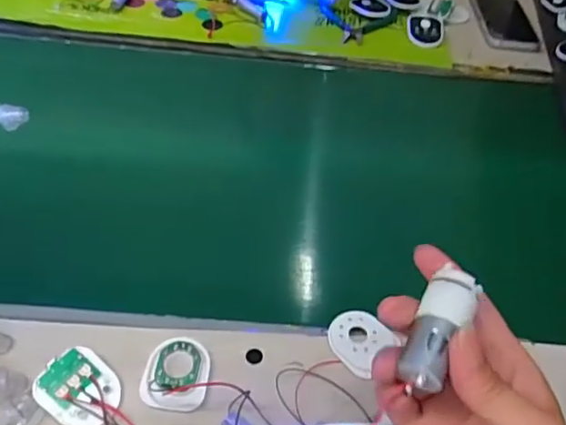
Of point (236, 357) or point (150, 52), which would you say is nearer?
point (236, 357)

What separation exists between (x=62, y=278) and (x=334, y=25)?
494 mm

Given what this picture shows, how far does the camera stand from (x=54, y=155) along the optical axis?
2.274 ft

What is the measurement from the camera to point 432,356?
25.6 centimetres

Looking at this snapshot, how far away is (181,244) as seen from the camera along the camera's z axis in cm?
72.6

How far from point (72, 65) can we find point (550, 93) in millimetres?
651

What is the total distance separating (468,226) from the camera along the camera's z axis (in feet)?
2.841

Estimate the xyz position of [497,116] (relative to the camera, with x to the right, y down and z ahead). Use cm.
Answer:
(32.0, -14.3, 83.7)

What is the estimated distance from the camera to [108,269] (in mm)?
700

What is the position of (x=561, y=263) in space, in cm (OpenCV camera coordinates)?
(40.8, 7.5, 80.4)

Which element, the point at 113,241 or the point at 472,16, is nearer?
the point at 113,241

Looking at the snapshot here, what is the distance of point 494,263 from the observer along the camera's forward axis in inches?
33.70

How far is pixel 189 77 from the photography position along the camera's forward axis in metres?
0.744

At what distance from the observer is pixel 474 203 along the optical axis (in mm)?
868

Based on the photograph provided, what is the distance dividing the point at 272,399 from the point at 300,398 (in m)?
0.021

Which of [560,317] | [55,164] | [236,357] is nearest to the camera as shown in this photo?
[236,357]

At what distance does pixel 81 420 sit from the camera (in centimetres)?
39.3

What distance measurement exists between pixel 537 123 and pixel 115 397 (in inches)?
27.02

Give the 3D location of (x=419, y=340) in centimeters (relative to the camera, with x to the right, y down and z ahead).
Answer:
(6.6, 6.2, 26.3)

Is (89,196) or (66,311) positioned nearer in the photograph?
(66,311)

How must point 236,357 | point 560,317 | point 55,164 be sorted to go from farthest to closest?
point 560,317 → point 55,164 → point 236,357

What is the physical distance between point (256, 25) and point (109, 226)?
1.106 ft

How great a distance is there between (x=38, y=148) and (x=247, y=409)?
0.454 m
